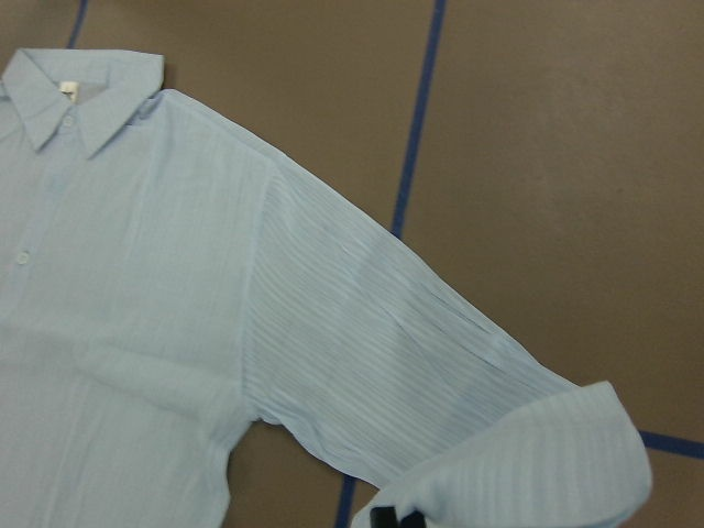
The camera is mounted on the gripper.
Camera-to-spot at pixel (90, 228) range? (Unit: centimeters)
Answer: 48.0 cm
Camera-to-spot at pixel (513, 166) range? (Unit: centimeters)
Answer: 38.9 cm
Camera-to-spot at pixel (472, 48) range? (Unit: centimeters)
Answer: 42.4 cm
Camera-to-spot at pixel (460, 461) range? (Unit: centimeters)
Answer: 19.4 cm
